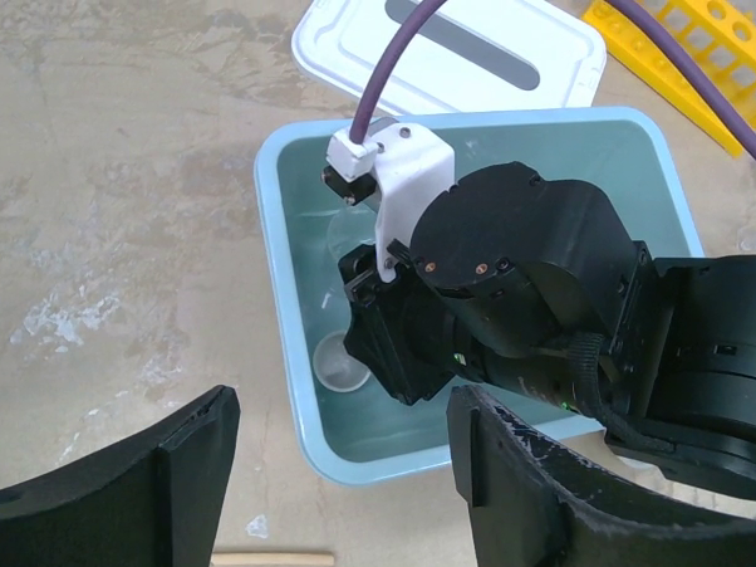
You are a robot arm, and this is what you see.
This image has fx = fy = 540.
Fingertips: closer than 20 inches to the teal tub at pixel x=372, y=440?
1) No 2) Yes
2)
